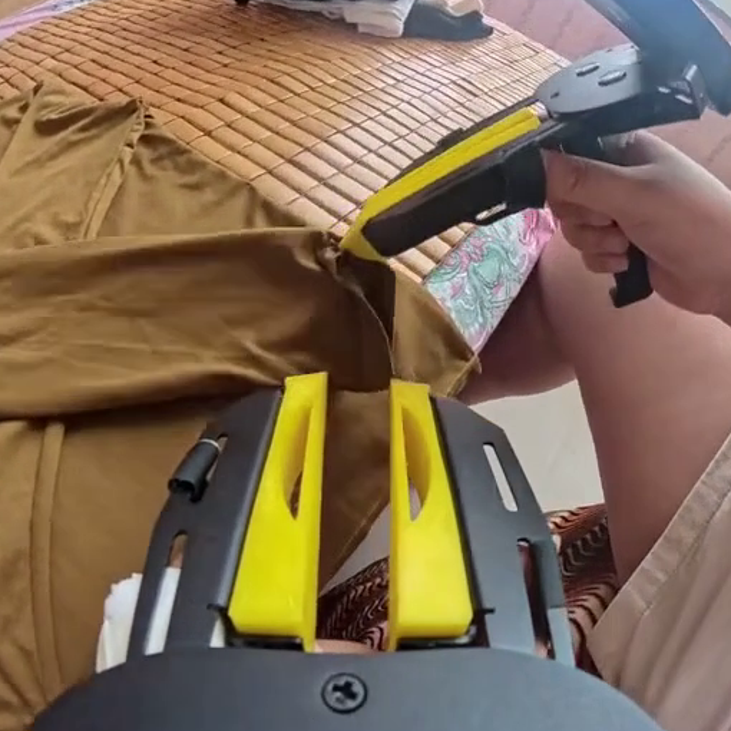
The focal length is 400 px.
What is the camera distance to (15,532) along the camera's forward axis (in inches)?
7.33

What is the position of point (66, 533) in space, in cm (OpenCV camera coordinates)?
(-18.8, 10.5, 19.8)

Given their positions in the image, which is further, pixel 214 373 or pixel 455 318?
pixel 455 318

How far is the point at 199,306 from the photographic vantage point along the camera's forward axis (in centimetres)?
28.0

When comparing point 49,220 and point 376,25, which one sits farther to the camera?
point 376,25

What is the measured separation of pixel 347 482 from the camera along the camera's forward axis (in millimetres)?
277

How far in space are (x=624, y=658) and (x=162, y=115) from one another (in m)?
0.68

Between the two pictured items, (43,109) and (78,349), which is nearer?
(78,349)

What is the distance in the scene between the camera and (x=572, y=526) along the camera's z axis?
42.5 centimetres

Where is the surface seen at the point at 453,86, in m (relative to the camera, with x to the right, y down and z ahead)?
(0.141, -0.443, 0.544)

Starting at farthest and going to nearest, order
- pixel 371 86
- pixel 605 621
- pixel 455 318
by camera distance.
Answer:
pixel 371 86
pixel 455 318
pixel 605 621

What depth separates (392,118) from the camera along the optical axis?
463 millimetres

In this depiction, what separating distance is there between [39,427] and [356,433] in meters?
0.23

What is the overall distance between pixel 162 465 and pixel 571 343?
0.40 meters

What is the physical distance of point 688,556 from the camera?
7.86 inches

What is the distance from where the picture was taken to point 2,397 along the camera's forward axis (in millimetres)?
216

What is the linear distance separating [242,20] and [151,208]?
0.53 meters

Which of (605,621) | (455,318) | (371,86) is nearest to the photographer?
(605,621)

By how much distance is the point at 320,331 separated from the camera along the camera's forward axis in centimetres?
28.2

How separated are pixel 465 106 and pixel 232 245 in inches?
17.86

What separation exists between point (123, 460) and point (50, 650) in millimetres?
137

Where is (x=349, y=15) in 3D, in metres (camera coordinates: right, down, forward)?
(-0.028, -0.629, 0.563)

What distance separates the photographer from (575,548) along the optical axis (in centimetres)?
37.0
